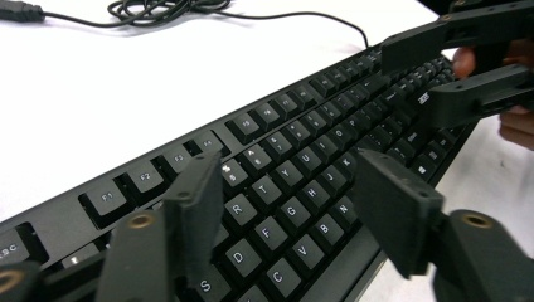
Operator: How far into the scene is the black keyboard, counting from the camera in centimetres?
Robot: 14.4
